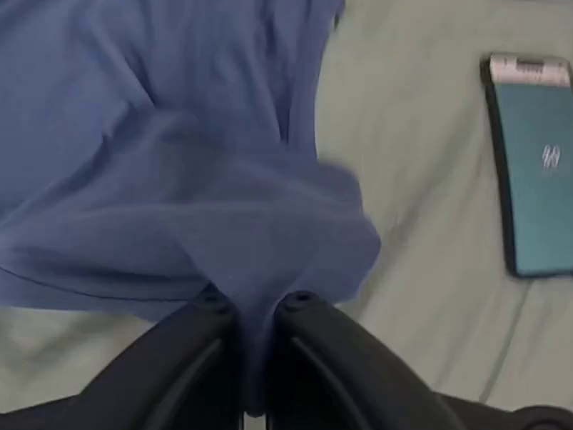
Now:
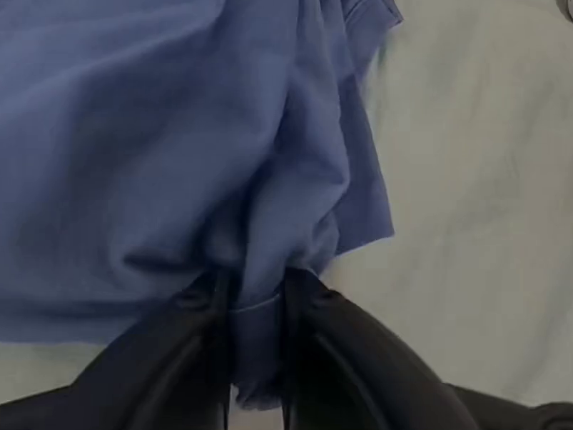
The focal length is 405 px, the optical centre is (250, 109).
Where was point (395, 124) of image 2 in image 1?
[345, 58]
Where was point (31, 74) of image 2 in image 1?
[145, 57]
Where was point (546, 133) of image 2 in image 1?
[442, 53]
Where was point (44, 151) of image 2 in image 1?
[162, 93]
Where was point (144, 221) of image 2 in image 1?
[221, 113]
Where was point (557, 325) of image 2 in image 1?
[457, 154]
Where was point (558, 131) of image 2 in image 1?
[451, 51]
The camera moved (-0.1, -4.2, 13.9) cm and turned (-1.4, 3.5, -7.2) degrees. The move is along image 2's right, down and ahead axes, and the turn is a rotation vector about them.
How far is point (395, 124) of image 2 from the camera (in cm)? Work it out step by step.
Match in image 1: (345, 58)
Lens distortion: too large to triangulate
Depth by eye ≈ 15.3 cm
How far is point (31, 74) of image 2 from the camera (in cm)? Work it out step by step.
Match in image 1: (145, 57)
Lens distortion: too large to triangulate
Depth by eye ≈ 14.8 cm
